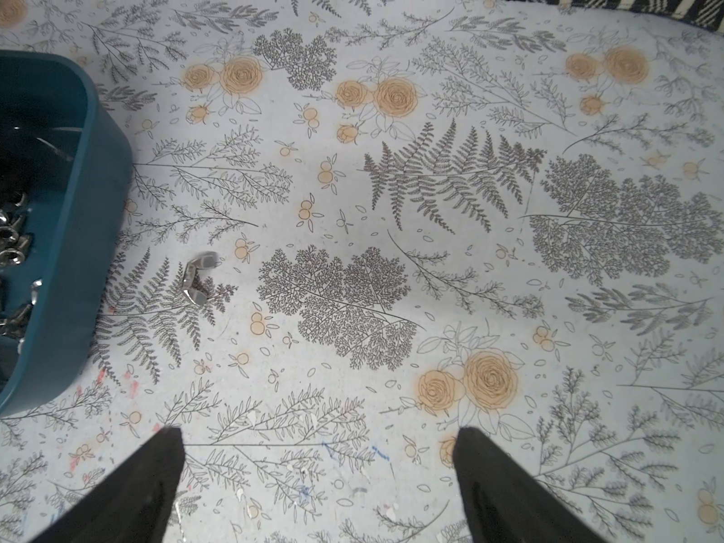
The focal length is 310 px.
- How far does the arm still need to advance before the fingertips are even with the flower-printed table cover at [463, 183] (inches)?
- 8 inches
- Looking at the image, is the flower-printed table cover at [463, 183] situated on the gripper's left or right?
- right
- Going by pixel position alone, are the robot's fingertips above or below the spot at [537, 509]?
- above
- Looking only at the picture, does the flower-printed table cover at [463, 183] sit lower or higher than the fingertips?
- higher
